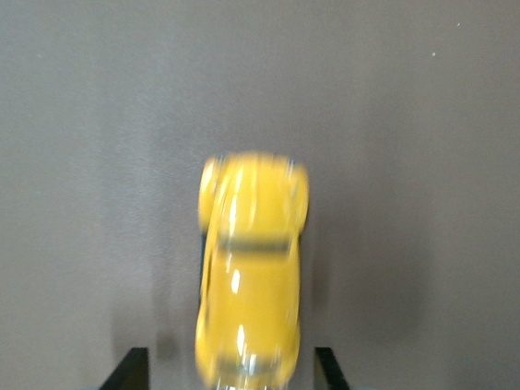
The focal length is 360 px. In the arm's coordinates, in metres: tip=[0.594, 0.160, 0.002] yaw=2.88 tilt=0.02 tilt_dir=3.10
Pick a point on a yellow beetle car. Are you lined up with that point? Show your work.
Yellow beetle car: pixel (254, 193)
Going straight down, the gripper lands at: (231, 360)
Error right in the picture ≈ 0.012 m
Error up in the picture ≈ 0.077 m
Picture right, in the arm's axes = (cos(yaw), sin(yaw)) = (cos(2.88), sin(2.88)) = (-0.966, 0.259)
Picture up, in the arm's axes = (-sin(yaw), cos(yaw)) = (-0.259, -0.966)
Move = error right * picture right + error up * picture up = 0.012 * (-0.966, 0.259) + 0.077 * (-0.259, -0.966) = (-0.032, -0.071) m
Goal = tip + move = (0.594, 0.160) + (-0.032, -0.071) = (0.562, 0.089) m
Distance to move = sqrt((-0.032)^2 + (-0.071)^2) = 0.078 m
Lined up (within 0.02 m)? 0.078 >= 0.02, so no
